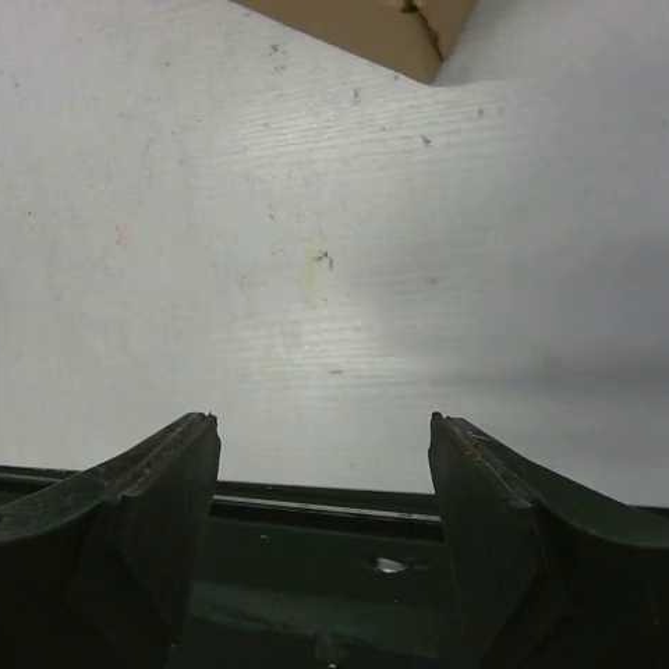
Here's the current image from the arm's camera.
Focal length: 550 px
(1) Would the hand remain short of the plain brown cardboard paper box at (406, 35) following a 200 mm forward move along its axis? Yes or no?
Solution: No
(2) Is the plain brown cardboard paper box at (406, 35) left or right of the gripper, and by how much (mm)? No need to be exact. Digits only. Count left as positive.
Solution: -27
